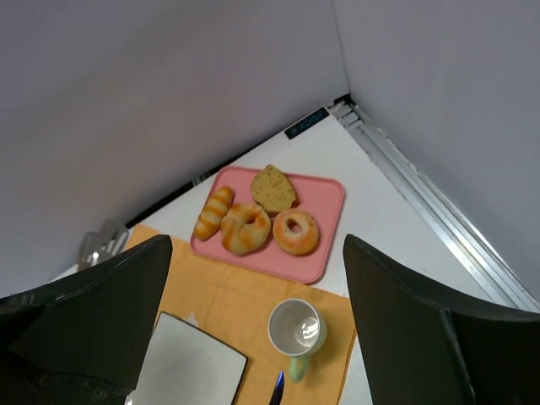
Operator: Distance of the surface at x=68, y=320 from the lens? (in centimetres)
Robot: 7.5 centimetres.
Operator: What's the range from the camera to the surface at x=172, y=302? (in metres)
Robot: 0.690 metres.
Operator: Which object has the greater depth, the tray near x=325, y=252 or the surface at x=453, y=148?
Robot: The tray near x=325, y=252.
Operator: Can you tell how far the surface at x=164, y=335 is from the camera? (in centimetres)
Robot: 65.5 centimetres.
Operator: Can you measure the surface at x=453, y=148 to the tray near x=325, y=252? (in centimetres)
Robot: 27.7 centimetres.
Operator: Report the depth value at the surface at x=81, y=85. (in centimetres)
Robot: 52.5 centimetres.
